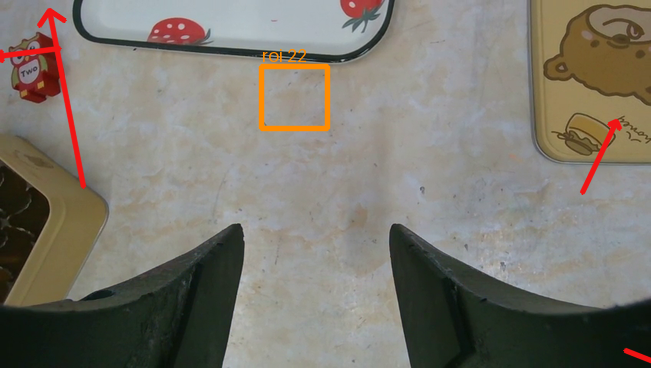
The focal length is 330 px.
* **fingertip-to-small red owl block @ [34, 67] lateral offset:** Left: 32.4 cm
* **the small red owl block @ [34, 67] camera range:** 37.1 cm
